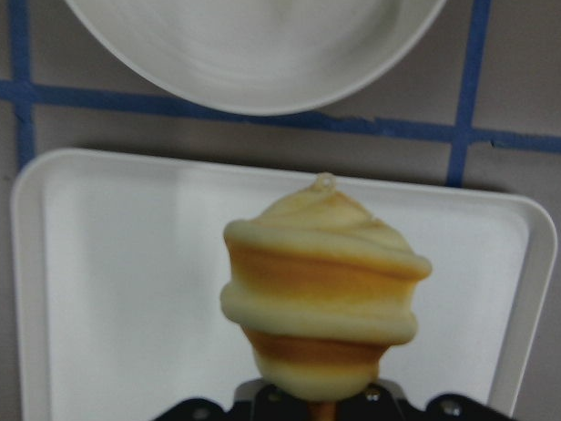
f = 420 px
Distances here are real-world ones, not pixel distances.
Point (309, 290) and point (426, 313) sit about 182 millimeters from each other.
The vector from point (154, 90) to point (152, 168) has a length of 40 millimeters.
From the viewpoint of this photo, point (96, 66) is 214 millimeters away.
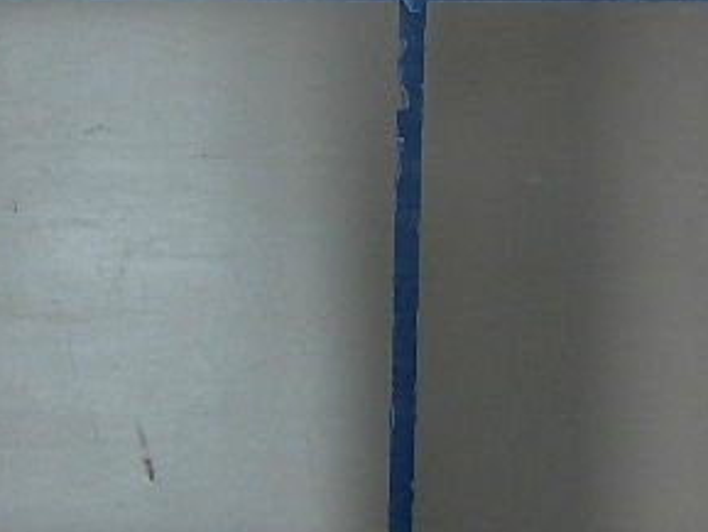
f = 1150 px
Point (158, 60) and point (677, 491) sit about 272 millimeters from each other.
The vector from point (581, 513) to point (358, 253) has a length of 145 millimeters.
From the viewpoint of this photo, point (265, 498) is 476 millimeters away.
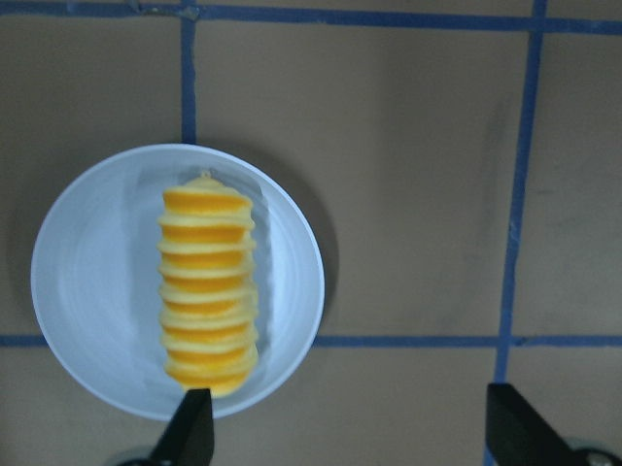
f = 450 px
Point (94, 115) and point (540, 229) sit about 331 millimeters from each other.
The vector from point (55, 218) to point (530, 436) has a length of 300 millimeters.
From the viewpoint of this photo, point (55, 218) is 301 millimeters away.
